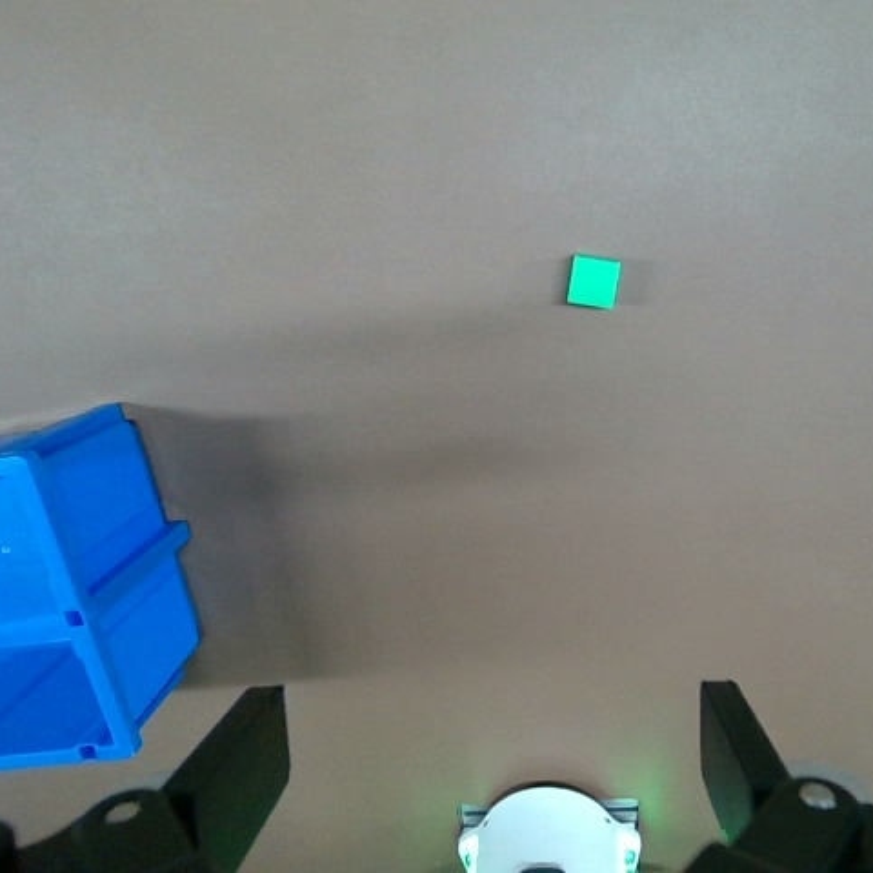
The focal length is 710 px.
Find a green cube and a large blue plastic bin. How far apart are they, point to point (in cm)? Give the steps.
Green cube: at (595, 273), depth ≈ 52.8 cm
Large blue plastic bin: at (77, 635), depth ≈ 50.3 cm
Offset in the image plane ≈ 46.0 cm
Depth offset = 52.8 − 50.3 = 2.5 cm
Straight-line distance = √(offset in the image plane² + depth offset²) = √(46.0² + 2.5²) = 46.1 cm
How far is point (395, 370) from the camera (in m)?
0.59
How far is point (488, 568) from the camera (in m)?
0.64
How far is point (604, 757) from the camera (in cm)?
70.7
